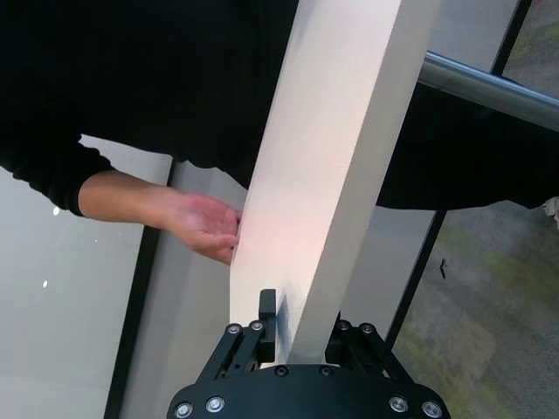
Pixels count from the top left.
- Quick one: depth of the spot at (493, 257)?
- Around 1.045 meters
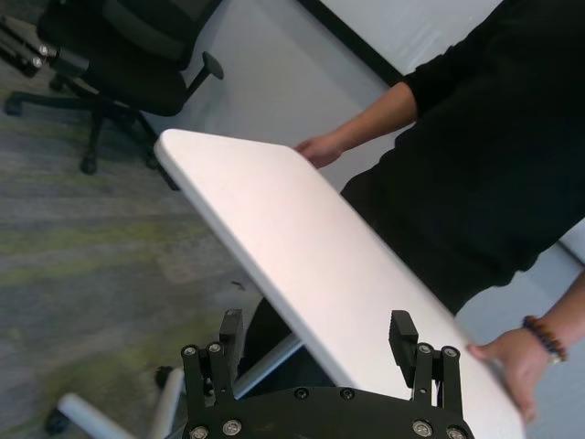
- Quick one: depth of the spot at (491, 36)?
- Around 0.646 meters
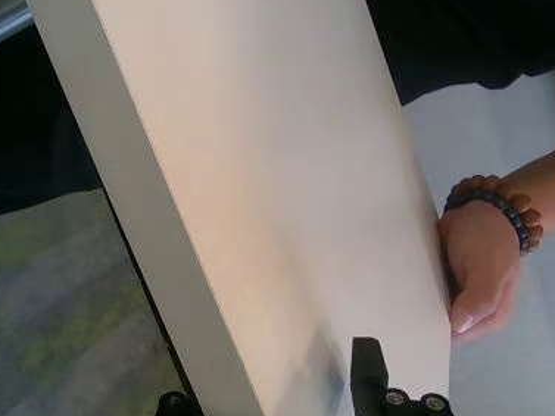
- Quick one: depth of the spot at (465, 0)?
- Around 0.510 meters
